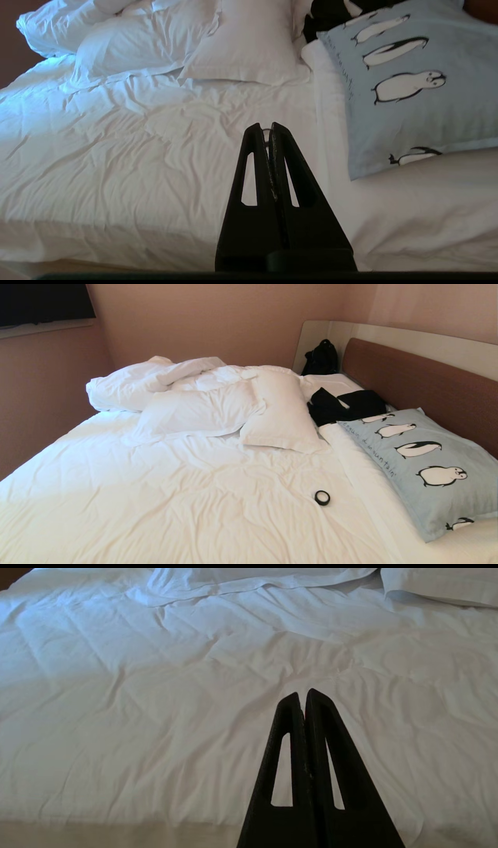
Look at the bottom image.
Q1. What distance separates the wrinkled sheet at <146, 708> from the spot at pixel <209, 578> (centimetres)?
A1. 47.9 cm

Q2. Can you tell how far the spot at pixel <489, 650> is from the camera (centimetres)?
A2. 64.8 cm

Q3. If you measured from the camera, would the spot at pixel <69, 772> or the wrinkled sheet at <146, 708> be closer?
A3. the spot at pixel <69, 772>

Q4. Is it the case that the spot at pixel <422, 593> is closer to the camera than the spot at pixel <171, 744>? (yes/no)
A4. no

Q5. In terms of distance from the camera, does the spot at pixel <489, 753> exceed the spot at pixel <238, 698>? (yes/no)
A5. no

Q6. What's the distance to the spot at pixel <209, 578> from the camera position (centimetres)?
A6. 91.2 cm

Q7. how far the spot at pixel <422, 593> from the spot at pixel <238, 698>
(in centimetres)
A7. 51.8 cm

